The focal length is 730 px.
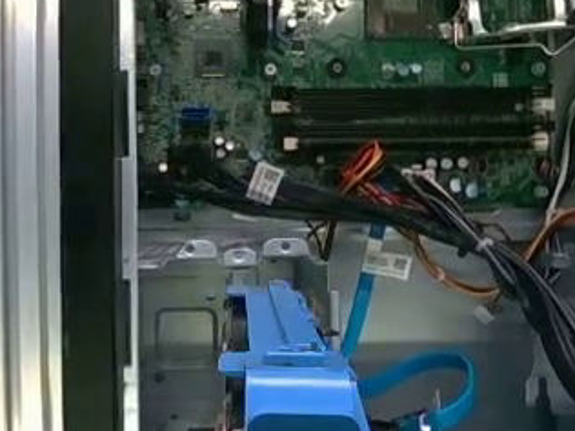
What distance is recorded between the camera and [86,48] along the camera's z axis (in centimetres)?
25.1

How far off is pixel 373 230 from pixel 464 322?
0.11m

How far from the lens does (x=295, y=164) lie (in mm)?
413

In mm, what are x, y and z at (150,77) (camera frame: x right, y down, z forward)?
(-79, -79, 406)

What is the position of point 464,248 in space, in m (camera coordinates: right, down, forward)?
(0.088, 0.016, 0.370)

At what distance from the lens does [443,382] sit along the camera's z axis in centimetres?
44.5

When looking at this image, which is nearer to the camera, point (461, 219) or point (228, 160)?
point (461, 219)

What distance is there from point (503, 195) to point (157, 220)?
203 millimetres

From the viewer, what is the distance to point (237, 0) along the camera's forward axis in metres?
0.41

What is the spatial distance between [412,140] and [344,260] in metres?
0.08

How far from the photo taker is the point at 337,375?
0.12 m

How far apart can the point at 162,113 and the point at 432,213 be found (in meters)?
0.16

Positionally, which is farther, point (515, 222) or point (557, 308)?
point (515, 222)

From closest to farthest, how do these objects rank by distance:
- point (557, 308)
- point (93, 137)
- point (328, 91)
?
point (93, 137) < point (557, 308) < point (328, 91)

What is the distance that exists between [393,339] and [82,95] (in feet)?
0.86

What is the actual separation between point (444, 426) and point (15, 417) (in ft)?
0.93

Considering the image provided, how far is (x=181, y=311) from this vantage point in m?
0.43

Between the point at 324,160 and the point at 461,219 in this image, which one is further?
the point at 324,160

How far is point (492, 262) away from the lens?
14.20 inches

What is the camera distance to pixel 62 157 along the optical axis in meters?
0.25

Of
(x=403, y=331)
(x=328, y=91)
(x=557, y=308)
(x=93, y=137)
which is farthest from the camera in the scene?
(x=403, y=331)

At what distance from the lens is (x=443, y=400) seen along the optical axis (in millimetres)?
446

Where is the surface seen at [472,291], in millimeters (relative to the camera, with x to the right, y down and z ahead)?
(105, 43, 422)
